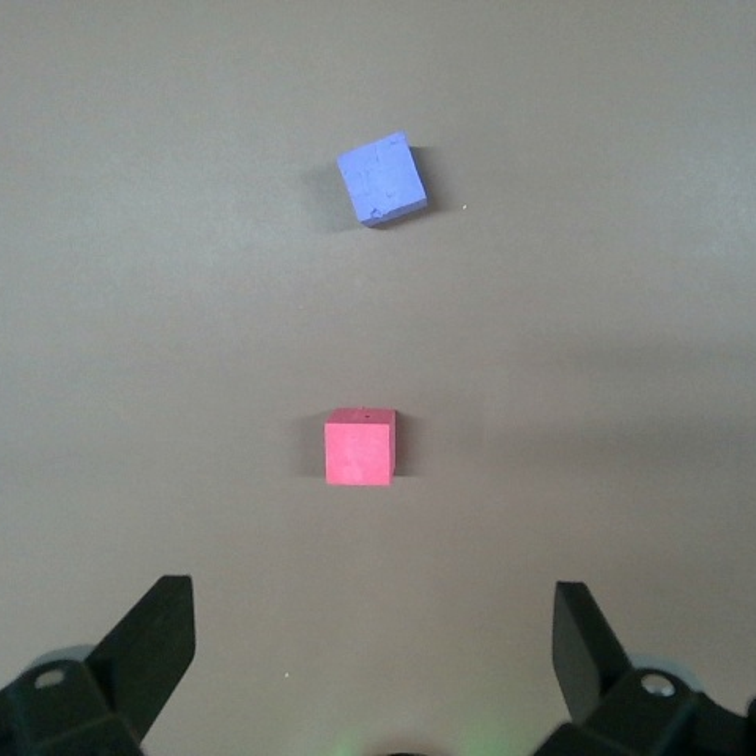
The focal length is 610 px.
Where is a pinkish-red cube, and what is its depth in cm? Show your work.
Position in the image: (358, 448)
Edges: (325, 447), (396, 447)
Span in the image = 396 - 325 = 71 px
Actual span ≈ 6.5 cm
Distance from the camera = focal length · actual span / span in the image = 610 · 6.5 / 71 = 55.8 cm
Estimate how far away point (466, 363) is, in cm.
60.0
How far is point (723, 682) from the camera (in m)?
0.649
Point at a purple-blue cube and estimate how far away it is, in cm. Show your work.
Position in the image: (381, 178)
Edges: (349, 193), (417, 168)
Span in the image = √((417 - 349)² + (193 - 168)²) = 72 px
Actual span ≈ 6.1 cm
Distance from the camera = focal length · actual span / span in the image = 610 · 6.1 / 72 = 51.7 cm
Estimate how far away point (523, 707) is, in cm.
66.6
